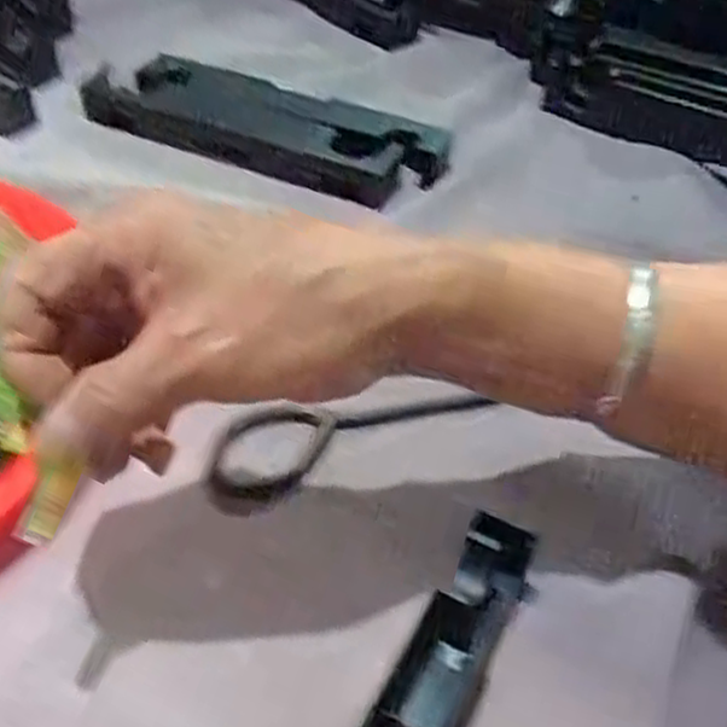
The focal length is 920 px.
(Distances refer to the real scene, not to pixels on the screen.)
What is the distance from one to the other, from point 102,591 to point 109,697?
0.039m

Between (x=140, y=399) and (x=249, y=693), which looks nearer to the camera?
(x=140, y=399)

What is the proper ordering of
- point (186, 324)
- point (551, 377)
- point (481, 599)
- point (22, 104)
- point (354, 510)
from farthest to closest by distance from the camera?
point (22, 104), point (354, 510), point (481, 599), point (551, 377), point (186, 324)

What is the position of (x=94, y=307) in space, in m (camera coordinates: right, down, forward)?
(-0.078, -0.016, 0.268)

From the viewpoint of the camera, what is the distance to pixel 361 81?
1.986 feet

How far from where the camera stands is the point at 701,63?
55.8 cm

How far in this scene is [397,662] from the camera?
0.315 meters

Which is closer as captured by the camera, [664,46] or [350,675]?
[350,675]

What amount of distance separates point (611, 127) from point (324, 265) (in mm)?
373

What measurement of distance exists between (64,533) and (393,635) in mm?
128

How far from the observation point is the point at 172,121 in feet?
1.758

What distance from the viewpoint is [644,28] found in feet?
1.900

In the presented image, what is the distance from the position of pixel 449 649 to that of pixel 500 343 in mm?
114

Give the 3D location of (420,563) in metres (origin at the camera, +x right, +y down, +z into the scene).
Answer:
(0.022, 0.077, 0.352)

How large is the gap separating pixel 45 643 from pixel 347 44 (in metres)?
0.461

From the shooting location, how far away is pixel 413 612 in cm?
32.4

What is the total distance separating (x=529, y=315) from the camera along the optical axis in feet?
0.924

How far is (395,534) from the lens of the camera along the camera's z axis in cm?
35.9

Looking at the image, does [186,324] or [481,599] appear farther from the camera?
[481,599]

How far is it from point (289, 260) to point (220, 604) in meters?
0.144

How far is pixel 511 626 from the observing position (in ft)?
1.094

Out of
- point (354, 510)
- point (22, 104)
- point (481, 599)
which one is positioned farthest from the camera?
point (22, 104)

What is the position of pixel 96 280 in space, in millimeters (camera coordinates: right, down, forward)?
(-77, -24, 264)
